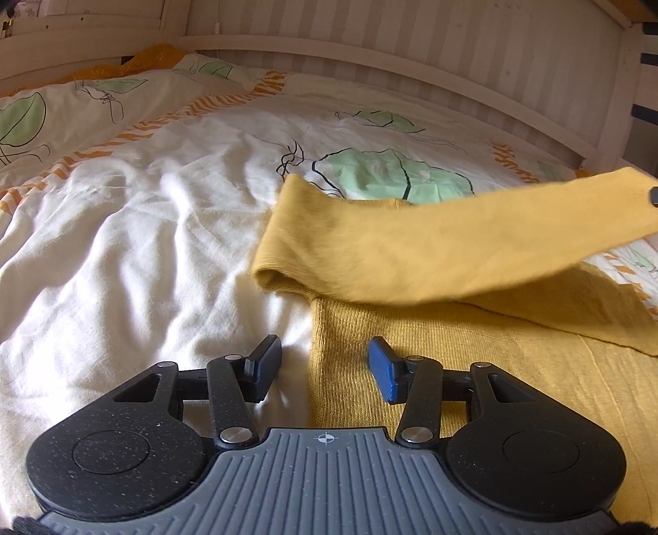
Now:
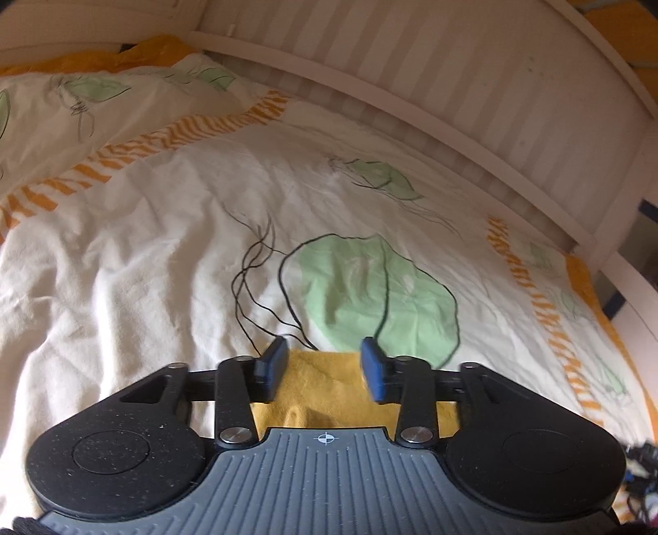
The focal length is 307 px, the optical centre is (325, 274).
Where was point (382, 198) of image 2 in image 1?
[389, 131]
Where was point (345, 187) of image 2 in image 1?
[354, 125]
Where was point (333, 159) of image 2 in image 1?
[338, 112]
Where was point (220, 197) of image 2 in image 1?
[250, 133]
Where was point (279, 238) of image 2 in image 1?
[307, 152]
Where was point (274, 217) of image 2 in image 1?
[298, 141]
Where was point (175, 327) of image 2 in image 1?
[237, 188]
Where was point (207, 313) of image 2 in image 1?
[261, 182]
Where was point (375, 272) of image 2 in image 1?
[394, 169]
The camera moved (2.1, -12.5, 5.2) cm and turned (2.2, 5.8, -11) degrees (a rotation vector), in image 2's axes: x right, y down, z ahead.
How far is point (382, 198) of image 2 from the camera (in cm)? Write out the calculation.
In image 1: (389, 131)
Lens distortion: too large to triangulate
Depth ≈ 64.6 cm
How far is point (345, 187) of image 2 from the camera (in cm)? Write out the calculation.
In image 1: (354, 125)
Lens distortion: too large to triangulate
Depth ≈ 60.7 cm
